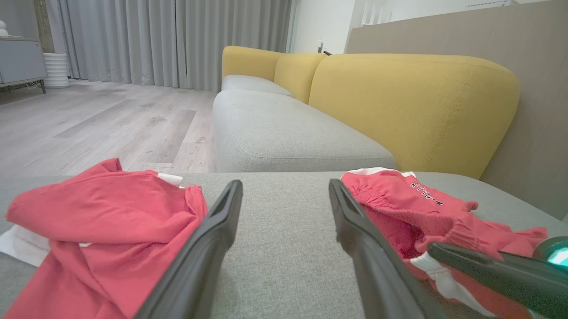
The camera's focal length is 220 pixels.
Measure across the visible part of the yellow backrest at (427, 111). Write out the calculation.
Real size ~ 111.0 cm
Edge pixels: (308, 99), (511, 121)
Size in the image = sqrt((511 - 308)**2 + (121 - 99)**2) = 204 px
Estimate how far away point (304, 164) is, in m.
0.608
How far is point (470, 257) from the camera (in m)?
0.124
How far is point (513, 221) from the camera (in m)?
0.358
